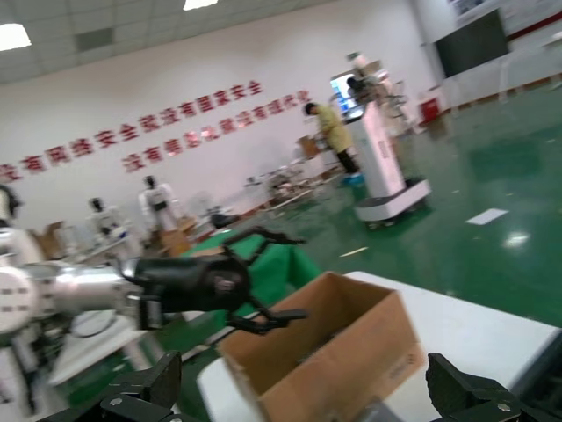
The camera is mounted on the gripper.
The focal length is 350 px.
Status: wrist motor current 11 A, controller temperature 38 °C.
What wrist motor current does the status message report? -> 11 A
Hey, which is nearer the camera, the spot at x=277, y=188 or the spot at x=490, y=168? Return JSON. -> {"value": "spot at x=490, y=168"}
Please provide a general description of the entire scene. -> The photo shows a tilted, slightly blurred view of a large indoor workspace with a glossy green floor and white walls. An open cardboard box rests on a white table in the foreground, with a robotic arm ending in a black hand extending from the left. In the background, a person in a yellow top stands near a tall white wheeled machine, and further equipment lines the wall.
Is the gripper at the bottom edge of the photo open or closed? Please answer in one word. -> Open
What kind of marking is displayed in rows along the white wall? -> Red Chinese characters
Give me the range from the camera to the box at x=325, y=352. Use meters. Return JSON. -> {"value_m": 0.57}
